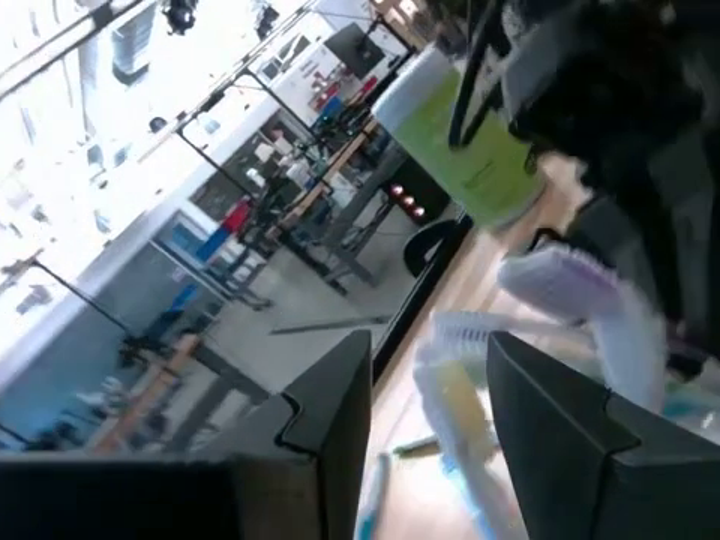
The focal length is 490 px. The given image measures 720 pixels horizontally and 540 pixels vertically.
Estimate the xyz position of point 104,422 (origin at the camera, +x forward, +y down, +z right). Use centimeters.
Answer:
(335.8, 102.8, -171.7)

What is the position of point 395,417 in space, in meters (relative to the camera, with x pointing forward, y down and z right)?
(0.500, 0.153, 0.037)

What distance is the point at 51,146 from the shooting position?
11.544 ft

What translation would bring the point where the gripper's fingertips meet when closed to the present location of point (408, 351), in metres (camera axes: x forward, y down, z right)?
(0.462, 0.076, 0.041)

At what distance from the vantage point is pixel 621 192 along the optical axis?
0.20 meters

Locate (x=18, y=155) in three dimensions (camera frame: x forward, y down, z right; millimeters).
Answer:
(3358, -763, -2262)

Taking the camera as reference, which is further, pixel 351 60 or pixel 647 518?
pixel 351 60

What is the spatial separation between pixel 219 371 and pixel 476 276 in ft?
9.16

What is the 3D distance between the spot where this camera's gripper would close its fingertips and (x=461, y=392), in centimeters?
6.2

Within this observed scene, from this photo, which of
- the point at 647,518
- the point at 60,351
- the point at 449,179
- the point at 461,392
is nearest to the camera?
the point at 647,518

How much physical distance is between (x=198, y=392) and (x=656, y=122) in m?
3.17

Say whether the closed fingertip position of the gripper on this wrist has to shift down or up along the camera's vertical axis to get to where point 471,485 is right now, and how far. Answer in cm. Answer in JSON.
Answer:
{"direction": "down", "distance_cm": 5.2}

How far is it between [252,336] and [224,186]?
1.19 m

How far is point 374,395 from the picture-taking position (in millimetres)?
567

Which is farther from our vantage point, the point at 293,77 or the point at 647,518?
the point at 293,77

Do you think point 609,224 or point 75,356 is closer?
point 609,224

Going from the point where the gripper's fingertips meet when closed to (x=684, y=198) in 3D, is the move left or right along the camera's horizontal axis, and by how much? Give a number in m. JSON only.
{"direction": "right", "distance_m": 0.098}

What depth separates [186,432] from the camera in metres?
3.01

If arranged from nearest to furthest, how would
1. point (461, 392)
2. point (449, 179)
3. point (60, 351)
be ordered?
point (461, 392) → point (449, 179) → point (60, 351)

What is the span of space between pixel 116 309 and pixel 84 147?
4.140 ft

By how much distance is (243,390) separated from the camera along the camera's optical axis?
10.205 feet

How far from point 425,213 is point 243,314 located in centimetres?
161.1

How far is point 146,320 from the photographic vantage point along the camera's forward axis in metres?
3.65

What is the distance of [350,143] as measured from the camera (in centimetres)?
343.0

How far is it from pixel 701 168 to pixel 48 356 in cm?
393.3

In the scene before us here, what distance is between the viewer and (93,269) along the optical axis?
11.829 feet

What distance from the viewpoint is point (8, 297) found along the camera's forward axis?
11.120ft
